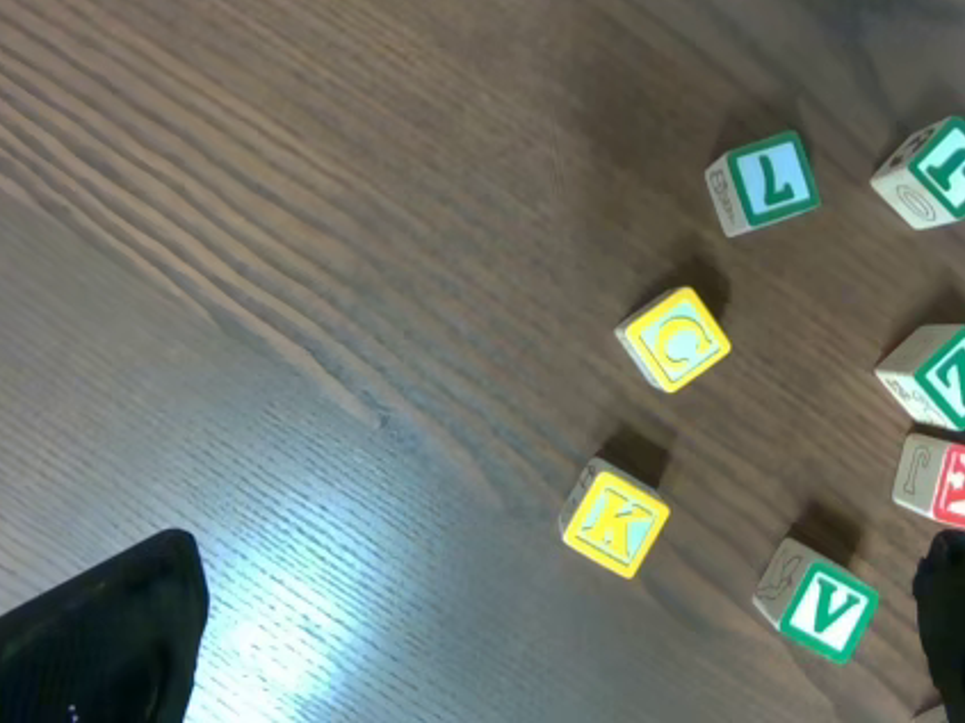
In a horizontally flipped copy of this photo, which side of the yellow-faced cube seen at (674, 338) would the light-wood cube seen at (943, 372) be on: left or right?
[A] right [B] left
B
If the light-wood cube seen at (943, 372) slid steadily rightward across the picture while the yellow-faced cube seen at (674, 338) stayed put, would their side-to-side gap shrink at first?
[A] yes [B] no
B
